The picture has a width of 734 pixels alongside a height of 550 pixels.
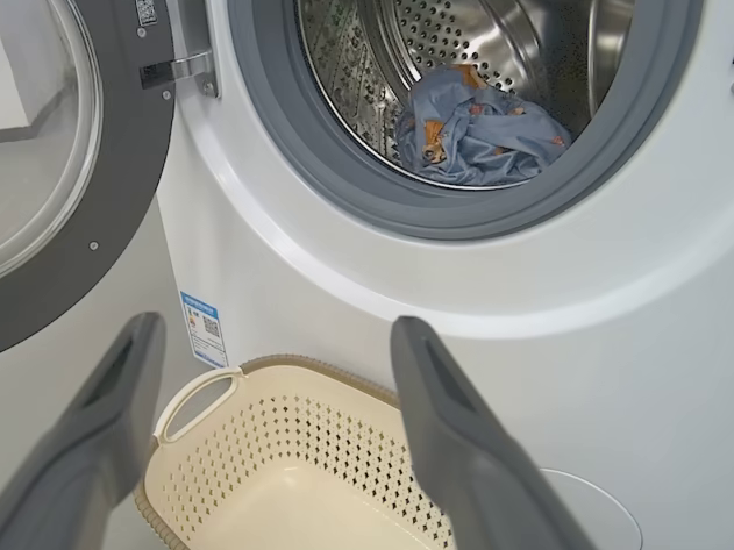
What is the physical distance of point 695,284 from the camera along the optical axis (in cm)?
35.7

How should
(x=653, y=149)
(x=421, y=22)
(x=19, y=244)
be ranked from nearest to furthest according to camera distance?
1. (x=653, y=149)
2. (x=19, y=244)
3. (x=421, y=22)

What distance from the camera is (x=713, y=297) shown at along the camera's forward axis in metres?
0.36

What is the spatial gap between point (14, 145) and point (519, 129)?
1.355 feet

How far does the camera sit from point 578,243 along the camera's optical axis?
40.0cm

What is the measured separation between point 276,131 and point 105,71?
0.493ft

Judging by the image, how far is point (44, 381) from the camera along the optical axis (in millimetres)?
706

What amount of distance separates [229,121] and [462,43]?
316mm

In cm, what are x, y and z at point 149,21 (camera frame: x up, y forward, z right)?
(20.1, 41.6, -17.0)

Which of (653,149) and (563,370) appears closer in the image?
(653,149)

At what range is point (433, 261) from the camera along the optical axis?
1.539ft

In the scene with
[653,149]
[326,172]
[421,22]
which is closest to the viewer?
[653,149]

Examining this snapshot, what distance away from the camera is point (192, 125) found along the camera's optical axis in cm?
51.1

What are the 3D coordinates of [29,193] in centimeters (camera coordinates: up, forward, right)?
(6.1, 39.5, -25.7)

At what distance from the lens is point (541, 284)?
16.87 inches

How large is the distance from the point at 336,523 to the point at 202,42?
0.47 m

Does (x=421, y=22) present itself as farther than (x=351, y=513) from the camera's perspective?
Yes

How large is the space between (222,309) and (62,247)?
23.0 cm

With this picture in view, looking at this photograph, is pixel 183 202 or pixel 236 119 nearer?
pixel 236 119

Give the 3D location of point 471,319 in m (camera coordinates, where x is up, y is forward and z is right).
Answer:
(-0.034, 0.472, 0.079)

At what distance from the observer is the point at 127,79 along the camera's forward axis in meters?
0.42

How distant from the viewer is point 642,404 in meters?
0.41

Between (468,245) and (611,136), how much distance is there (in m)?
0.13
